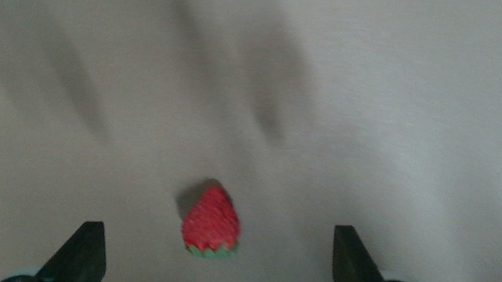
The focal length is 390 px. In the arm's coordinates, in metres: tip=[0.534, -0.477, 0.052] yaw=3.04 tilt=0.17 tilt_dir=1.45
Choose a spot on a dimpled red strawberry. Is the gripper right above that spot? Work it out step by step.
Dimpled red strawberry: at (211, 225)
Where the gripper would land: (225, 193)
Offset right in the image ≈ -0.006 m
Offset up in the image ≈ -0.010 m
Image right, in the arm's axes = (cos(yaw), sin(yaw)) = (cos(3.04), sin(3.04)) = (-0.995, 0.101)
Image up, in the arm's axes = (-sin(yaw), cos(yaw)) = (-0.101, -0.995)
Move = offset right × image right + offset up × image up = -0.006 × (-0.995, 0.101) + (-0.010) × (-0.101, -0.995) = (0.007, 0.009) m
New position = tip + move = (0.534, -0.477) + (0.007, 0.009) = (0.541, -0.468) m
Distance to move = √(0.007² + 0.009²) = 0.011 m
Lined up (within 0.02 m)? 0.011 < 0.02, so yes
